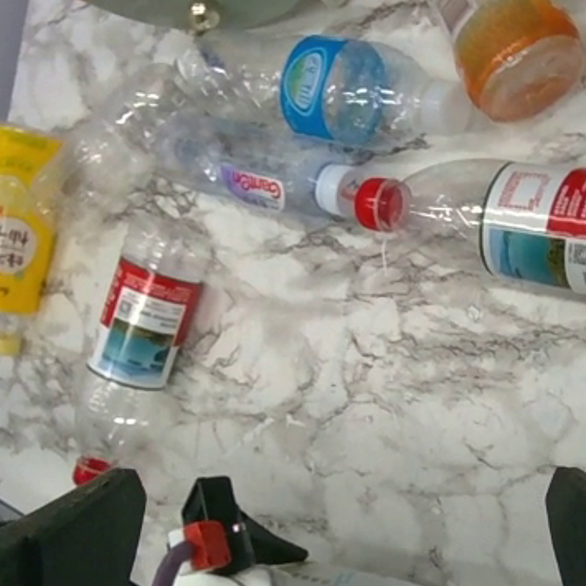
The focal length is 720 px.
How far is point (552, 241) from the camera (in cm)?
34.8
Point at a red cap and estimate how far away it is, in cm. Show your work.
Location: (380, 198)
Opposite edges: (379, 177), (379, 230)
Span in pixels = 230 - 177 = 53 px
True span ≈ 3.1 cm
Distance from the camera = focal length * true span / span in pixels = 720 * 3.1 / 53 = 42.1 cm
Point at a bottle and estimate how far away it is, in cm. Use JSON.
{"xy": [520, 56], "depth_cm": 36.6}
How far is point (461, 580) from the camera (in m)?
0.433
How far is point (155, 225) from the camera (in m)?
0.614
